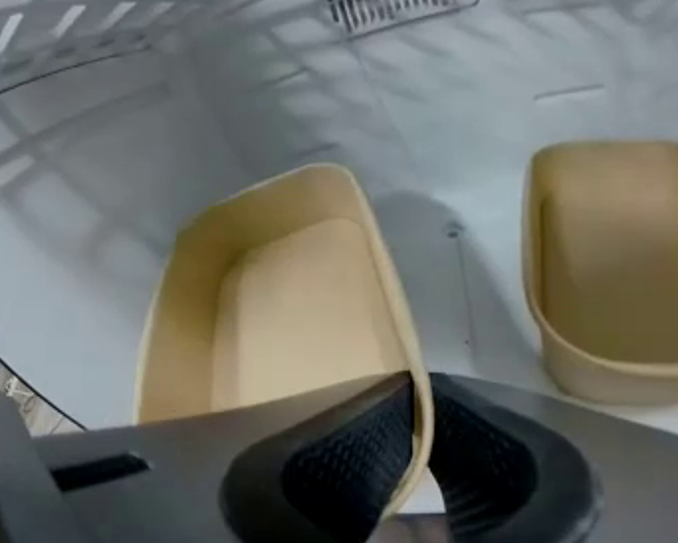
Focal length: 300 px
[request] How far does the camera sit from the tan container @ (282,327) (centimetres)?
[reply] 16.4
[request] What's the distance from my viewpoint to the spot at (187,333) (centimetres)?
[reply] 16.9
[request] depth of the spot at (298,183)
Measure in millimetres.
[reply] 169
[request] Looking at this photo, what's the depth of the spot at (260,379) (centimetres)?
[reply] 16.2
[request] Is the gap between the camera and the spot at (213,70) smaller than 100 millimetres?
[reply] No
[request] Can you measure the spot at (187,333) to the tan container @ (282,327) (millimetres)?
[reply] 56
